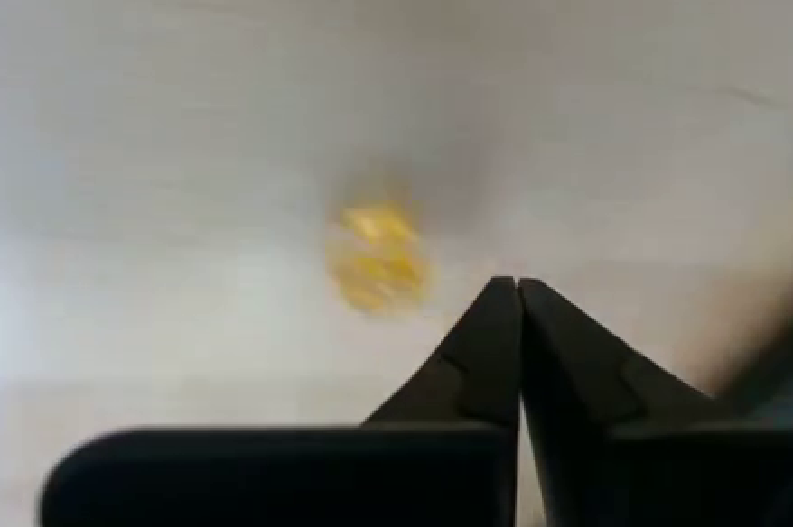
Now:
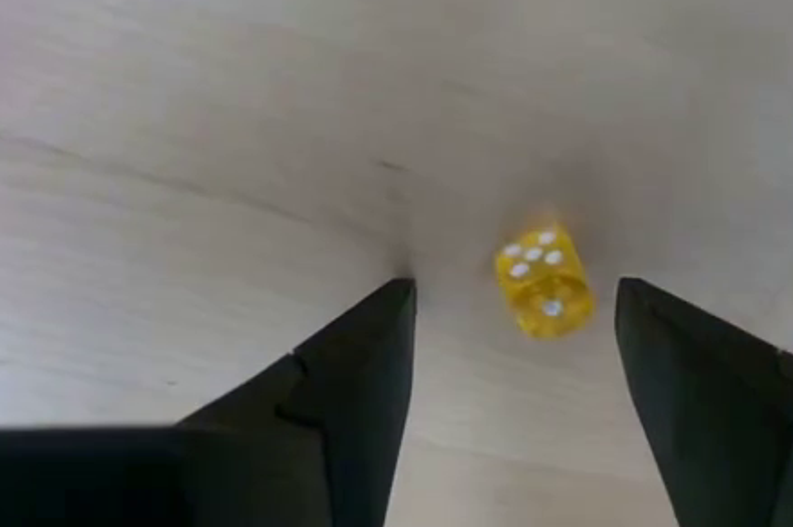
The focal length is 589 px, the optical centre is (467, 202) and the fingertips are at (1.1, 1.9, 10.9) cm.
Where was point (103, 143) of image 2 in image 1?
out of view
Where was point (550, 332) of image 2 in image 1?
[378, 307]
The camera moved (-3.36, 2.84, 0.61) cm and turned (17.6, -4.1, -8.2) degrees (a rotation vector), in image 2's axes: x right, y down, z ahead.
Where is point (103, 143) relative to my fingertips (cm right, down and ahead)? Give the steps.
Match in image 1: out of view, so can't triangulate
Depth ~ 9.0 cm
Right of the camera = (x - centre x) * depth / focal length = (103 - 467) * 9.0 / 589 = -5.6 cm
Down from the camera = (y - centre y) * depth / focal length = (143 - 202) * 9.0 / 589 = -0.9 cm
From the fingertips = (right, down, depth) - fingertips = (-5.6, -0.9, 9.0) - (1.1, 1.9, 10.9) = (-6.7, -2.8, -1.9) cm
Between the fingers? no
